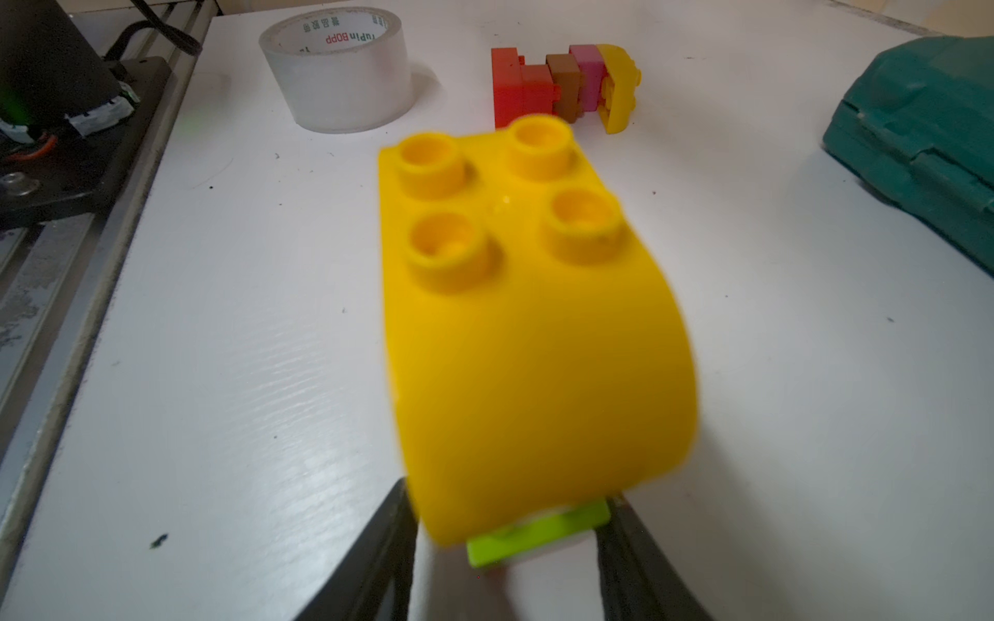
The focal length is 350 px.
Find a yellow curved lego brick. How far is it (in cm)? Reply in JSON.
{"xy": [623, 78], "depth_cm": 22.4}
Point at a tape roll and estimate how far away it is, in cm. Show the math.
Location: (350, 59)
Edges: (277, 82), (406, 57)
Size in pixels = sqrt((406 - 277)^2 + (82 - 57)^2) = 131 px
True size ≈ 8.8 cm
Distance from the camera = focal length * true size / size in pixels = 350 * 8.8 / 131 = 23.5 cm
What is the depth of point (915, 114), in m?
0.177
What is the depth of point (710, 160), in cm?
22.0
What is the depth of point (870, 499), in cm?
11.0
